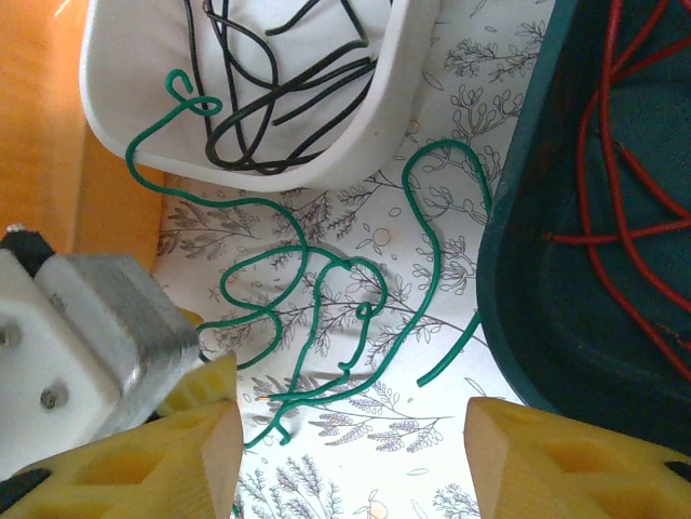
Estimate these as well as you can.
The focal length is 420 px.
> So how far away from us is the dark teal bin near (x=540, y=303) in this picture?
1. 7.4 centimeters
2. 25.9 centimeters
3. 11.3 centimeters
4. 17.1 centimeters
4.
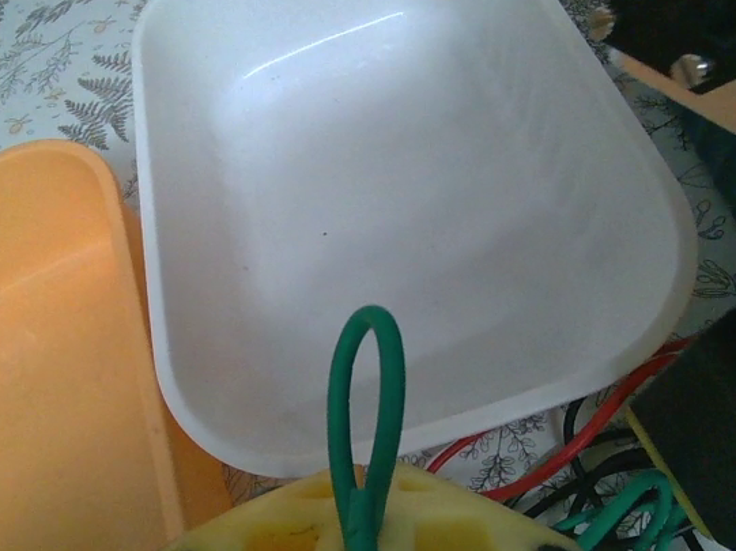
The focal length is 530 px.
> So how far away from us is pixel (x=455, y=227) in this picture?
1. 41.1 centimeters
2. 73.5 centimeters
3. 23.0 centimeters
3.
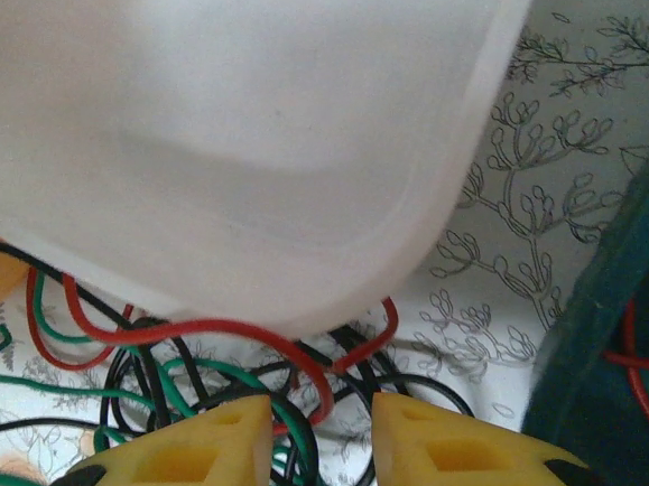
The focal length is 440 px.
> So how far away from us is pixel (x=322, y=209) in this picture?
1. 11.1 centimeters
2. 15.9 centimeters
2.
